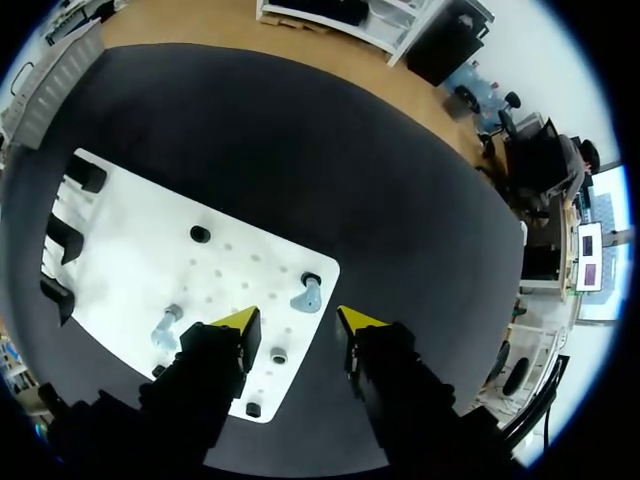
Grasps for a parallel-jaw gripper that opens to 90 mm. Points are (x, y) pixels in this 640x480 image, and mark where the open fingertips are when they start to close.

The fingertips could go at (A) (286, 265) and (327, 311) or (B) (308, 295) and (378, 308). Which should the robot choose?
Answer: A

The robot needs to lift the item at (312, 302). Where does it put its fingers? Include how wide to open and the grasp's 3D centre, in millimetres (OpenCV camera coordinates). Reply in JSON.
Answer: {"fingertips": [[263, 271], [335, 311]], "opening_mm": 57, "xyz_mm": [-4, 40, 137]}

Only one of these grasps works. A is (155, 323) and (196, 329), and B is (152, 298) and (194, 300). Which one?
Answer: A

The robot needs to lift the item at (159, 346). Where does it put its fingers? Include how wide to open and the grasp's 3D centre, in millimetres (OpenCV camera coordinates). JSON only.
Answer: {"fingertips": [[147, 336], [204, 310]], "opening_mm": 59, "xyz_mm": [-93, 64, 117]}

